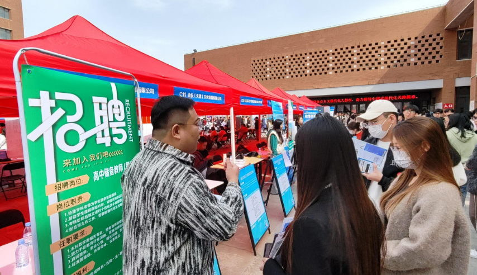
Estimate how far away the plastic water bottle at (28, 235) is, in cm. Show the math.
Endpoints: (26, 222), (28, 246)
True size ~ 18.8 cm
Size in pixels = sqrt((28 - 26)**2 + (246 - 222)**2) = 24 px
Focal length ~ 240 px
Distance from the camera = focal length * true size / size in pixels = 240 * 18.8 / 24 = 188.0 cm
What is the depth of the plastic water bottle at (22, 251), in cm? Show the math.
Endpoints: (20, 239), (22, 267)
True size ~ 20.3 cm
Size in pixels = sqrt((22 - 20)**2 + (267 - 239)**2) = 28 px
Distance from the camera = focal length * true size / size in pixels = 240 * 20.3 / 28 = 174.0 cm
